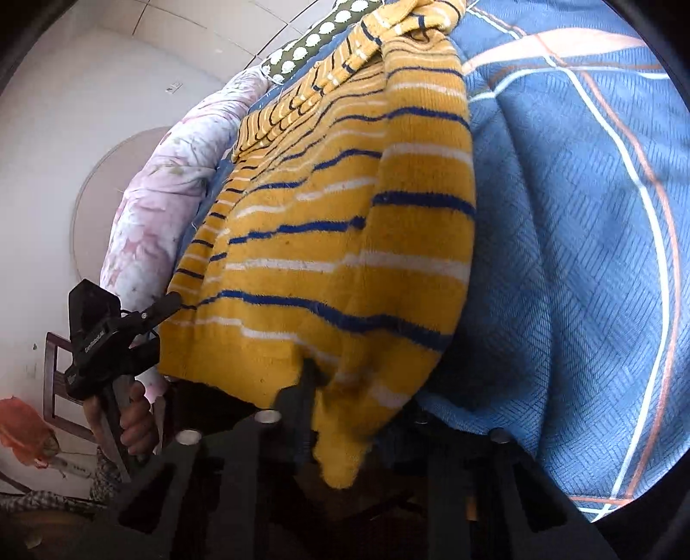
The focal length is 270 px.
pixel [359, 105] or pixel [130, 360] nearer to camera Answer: pixel [359, 105]
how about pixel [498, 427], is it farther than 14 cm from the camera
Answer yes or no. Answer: no
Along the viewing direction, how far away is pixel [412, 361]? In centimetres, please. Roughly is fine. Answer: 8
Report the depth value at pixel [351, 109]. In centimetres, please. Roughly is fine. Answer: 14
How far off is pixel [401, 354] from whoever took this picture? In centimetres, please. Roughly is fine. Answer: 8
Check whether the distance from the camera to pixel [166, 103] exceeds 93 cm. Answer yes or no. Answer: yes
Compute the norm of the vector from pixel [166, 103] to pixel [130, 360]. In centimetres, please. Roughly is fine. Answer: 222
